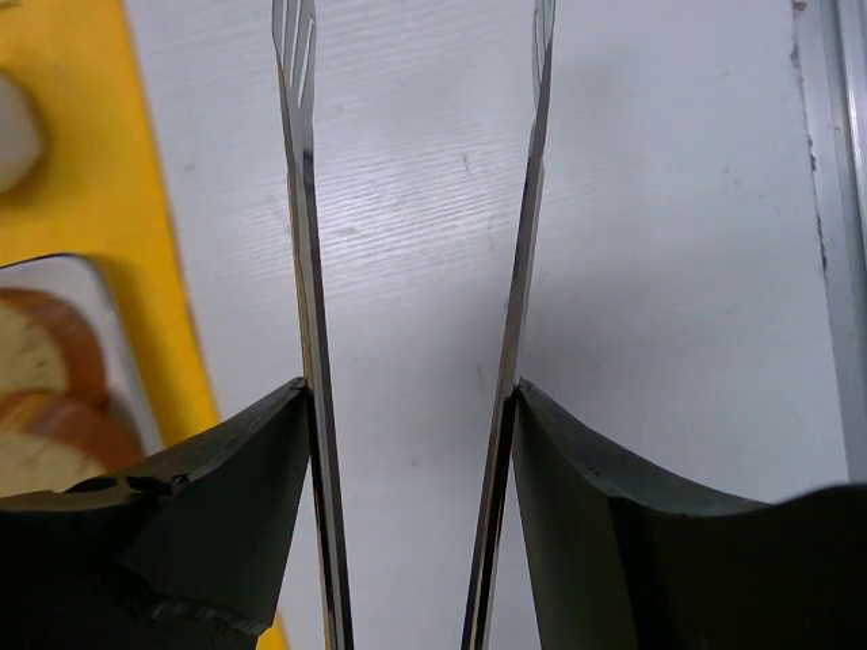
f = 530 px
**How far does the TCP still need to travel forward to reach the level of the bread seen at (x=49, y=345)? Answer in mm. Number only.**
89

**How far do the fingertips need to slide left or right to match up with the bread seen at (x=49, y=345)? Answer in mm. Number only. Positive means left.**
200

